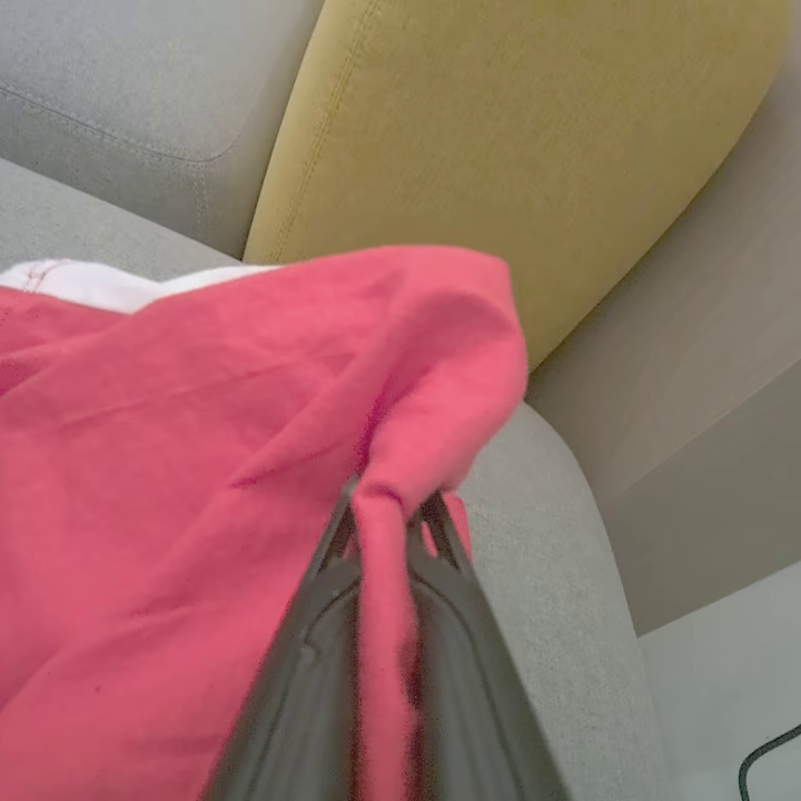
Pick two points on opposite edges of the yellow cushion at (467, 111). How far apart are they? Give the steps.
Real size ~ 30.6 cm
Edges: (306, 53), (693, 194)
Size in pixels = sqrt((693 - 306)**2 + (194 - 53)**2) = 412 px
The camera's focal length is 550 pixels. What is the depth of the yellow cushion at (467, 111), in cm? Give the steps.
Distance = focal length * real size / size in pixels = 550 * 30.6 / 412 = 40.8 cm
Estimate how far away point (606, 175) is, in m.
0.398
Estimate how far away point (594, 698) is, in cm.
29.3
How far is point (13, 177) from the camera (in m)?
0.308
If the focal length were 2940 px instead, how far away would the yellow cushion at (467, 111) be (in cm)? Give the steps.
Distance = focal length * real size / size in pixels = 2940 * 30.6 / 412 = 218.4 cm
